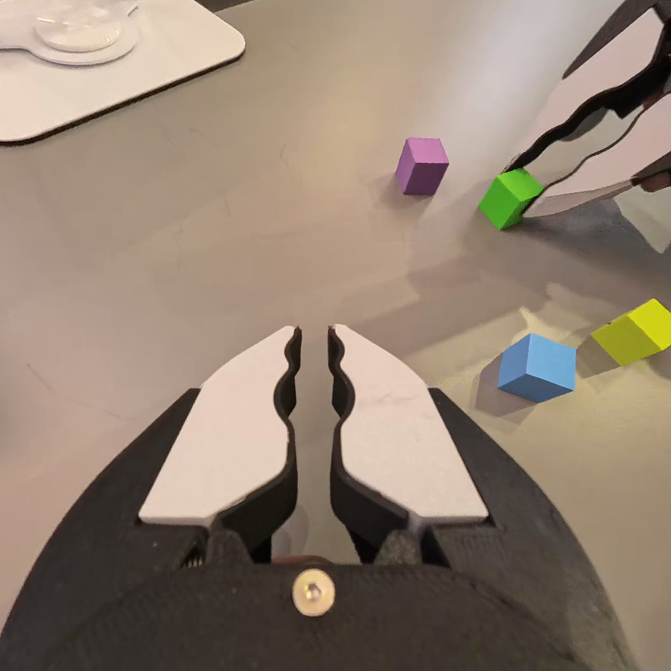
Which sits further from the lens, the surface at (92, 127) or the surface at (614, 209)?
The surface at (614, 209)
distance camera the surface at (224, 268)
21 cm
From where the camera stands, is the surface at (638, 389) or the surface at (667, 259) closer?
The surface at (638, 389)
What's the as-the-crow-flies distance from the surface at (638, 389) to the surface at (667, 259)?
12 cm
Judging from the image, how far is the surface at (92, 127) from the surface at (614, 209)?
40 cm
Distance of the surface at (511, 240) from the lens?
25 cm
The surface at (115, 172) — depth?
23 cm
